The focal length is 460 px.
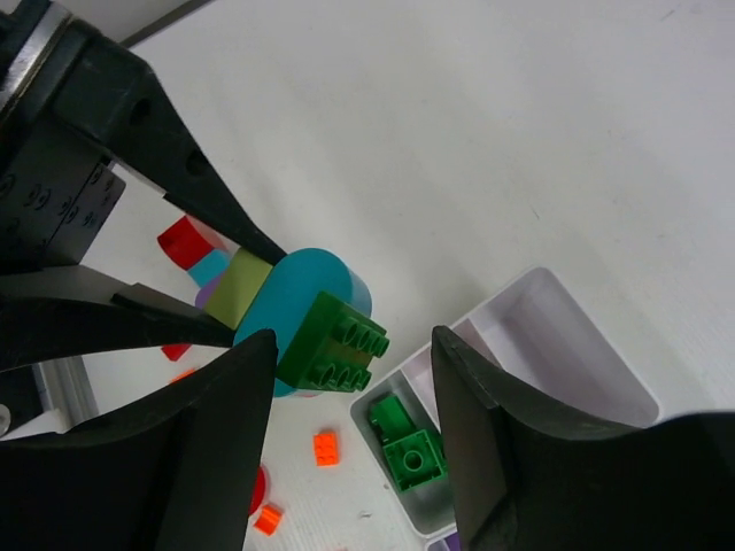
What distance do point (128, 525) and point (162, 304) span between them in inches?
4.55

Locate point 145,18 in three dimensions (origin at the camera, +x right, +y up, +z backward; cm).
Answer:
(-28.8, 33.3, -57.5)

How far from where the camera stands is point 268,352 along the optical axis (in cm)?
13.7

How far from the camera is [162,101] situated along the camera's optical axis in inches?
4.62

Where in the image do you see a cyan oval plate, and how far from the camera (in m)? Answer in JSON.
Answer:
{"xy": [289, 301], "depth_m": 0.184}

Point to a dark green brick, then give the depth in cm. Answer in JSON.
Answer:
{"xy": [333, 341], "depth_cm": 14.8}

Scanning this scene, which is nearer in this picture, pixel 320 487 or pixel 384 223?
pixel 320 487

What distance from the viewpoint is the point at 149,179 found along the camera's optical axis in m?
0.128

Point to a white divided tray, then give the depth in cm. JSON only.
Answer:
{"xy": [551, 333], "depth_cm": 29.9}

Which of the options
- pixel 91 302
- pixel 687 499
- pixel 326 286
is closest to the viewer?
pixel 687 499

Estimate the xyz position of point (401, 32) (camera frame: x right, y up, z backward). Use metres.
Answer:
(0.032, 0.246, -0.451)

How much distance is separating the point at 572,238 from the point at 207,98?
1.263 ft

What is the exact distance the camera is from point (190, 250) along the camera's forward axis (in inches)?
14.64

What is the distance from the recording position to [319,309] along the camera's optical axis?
0.147m

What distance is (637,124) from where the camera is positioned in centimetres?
38.7

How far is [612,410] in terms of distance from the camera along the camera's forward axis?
0.261 metres

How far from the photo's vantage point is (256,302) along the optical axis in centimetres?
18.9

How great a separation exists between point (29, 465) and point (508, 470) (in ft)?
0.198

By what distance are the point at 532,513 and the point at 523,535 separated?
10 millimetres

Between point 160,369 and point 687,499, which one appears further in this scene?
point 160,369
